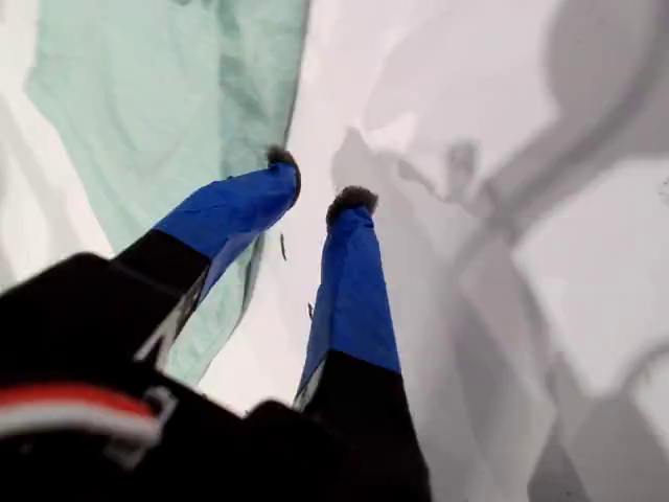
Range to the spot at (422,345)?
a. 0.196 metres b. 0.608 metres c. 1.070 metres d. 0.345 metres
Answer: a.
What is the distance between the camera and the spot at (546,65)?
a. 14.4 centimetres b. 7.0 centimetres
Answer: a.
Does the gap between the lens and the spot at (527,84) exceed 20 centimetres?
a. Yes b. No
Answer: b.
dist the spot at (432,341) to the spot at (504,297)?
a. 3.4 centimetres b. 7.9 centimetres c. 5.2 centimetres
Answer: a.
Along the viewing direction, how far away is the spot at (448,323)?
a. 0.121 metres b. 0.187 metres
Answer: b.
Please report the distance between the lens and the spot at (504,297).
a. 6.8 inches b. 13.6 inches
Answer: a.
